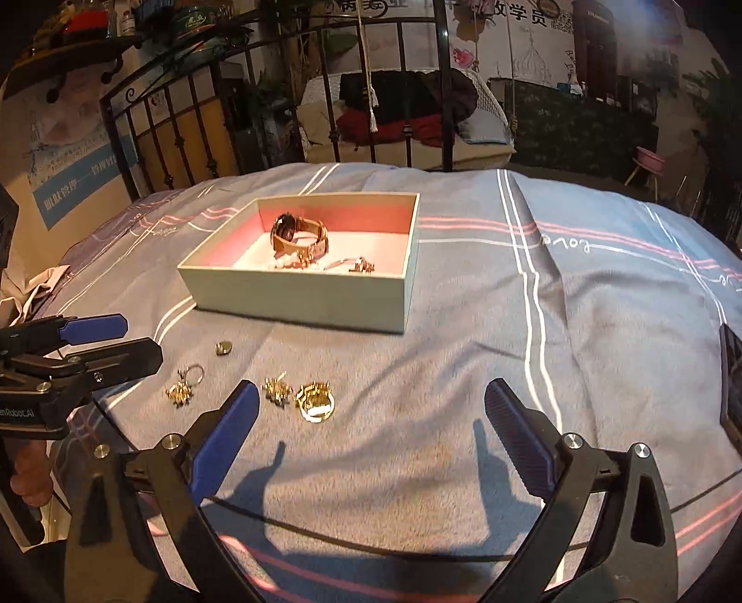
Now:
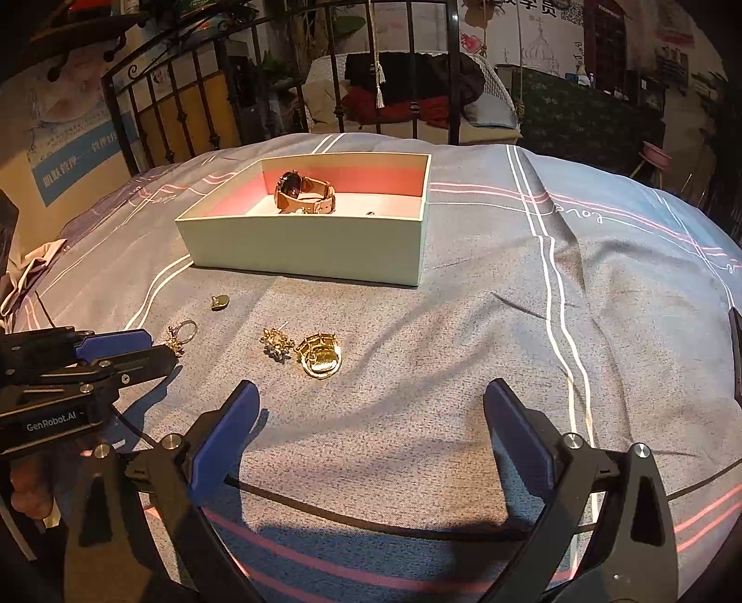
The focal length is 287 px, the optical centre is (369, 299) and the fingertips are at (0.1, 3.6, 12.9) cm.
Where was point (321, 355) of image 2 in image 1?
[316, 401]
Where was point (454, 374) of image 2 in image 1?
[432, 418]
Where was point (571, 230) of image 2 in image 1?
[556, 265]
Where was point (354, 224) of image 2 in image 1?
[344, 280]
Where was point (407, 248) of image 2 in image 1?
[393, 300]
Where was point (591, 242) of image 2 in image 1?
[576, 276]
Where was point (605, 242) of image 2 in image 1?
[590, 275]
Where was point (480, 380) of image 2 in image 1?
[455, 424]
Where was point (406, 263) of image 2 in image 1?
[393, 312]
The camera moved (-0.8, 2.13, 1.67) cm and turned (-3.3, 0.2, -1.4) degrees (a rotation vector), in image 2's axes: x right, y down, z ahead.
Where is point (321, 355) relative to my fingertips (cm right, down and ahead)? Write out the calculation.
In image 1: (316, 401)
Lens distortion: too large to triangulate
Estimated depth ≈ 14.5 cm
Right of the camera = (x − centre x) × depth / focal length = (321 − 369) × 14.5 / 287 = -2.4 cm
Down from the camera = (y − centre y) × depth / focal length = (355 − 299) × 14.5 / 287 = 2.8 cm
Offset = (right, down, depth) − fingertips = (-2.4, 2.8, 14.5) − (0.1, 3.6, 12.9) = (-2.5, -0.8, 1.6) cm
Between the fingers? no
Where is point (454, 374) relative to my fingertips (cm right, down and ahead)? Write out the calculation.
In image 1: (432, 418)
Lens distortion: small
Corrected for the turn = (432, 418) rotated by (3.3, -0.2, 1.4) degrees = (427, 400)
Disparity in x = 427 − 454 = -27 px
Pixels from centre = 427 − 369 = 58 px
Depth = (focal length × move right − pixels from centre × move ahead) / disparity = (287 × (-0.8) − 58 × 1.67) / (-27) = (-229.6 − 96.86) / (-27) = -326.46 / (-27) = 12.1 cm
Right of the camera ≈ 3.8 cm
Down from the camera ≈ 3.3 cm
Offset = (right, down, depth) − fingertips = (3.8, 3.3, 12.1) − (0.1, 3.6, 12.9) = (3.7, -0.3, -0.8) cm
Between the fingers? maybe
